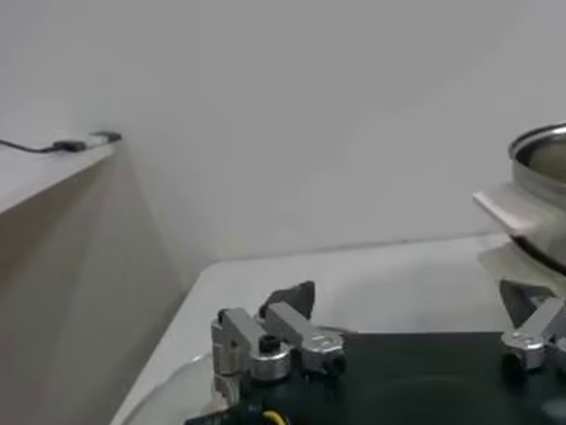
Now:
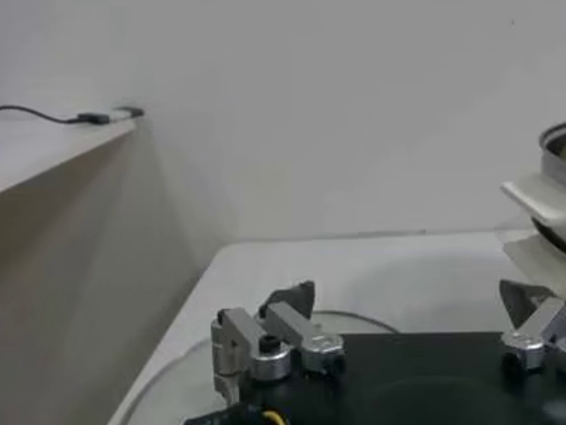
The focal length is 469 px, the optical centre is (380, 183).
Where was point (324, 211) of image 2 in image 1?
[307, 225]
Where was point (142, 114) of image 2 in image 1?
[119, 138]
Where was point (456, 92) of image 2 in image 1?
[431, 101]
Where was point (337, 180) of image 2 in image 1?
[318, 194]
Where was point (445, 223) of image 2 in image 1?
[427, 230]
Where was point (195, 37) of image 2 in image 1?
[169, 59]
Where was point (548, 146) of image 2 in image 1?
[517, 155]
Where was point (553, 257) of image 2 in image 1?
[526, 264]
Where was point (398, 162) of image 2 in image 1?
[378, 172]
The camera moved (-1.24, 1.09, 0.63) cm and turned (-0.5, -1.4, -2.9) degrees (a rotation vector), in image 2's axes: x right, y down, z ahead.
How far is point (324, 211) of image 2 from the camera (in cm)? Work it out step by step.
Same point in image 1: (307, 225)
Lens distortion: small
Without the rotation = (307, 225) rotated by (0.5, 1.4, 2.9) degrees = (317, 217)
Disparity in x = 317 − 324 = -7 px, too small to triangulate
Estimated depth ≈ 75.8 cm
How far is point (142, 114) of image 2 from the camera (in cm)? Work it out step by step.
Same point in image 1: (119, 138)
Lens distortion: small
Without the rotation = (119, 138) rotated by (0.5, 1.4, 2.9) degrees = (136, 122)
Disparity in y = 122 − 114 = 8 px, too small to triangulate
Estimated depth ≈ 69.8 cm
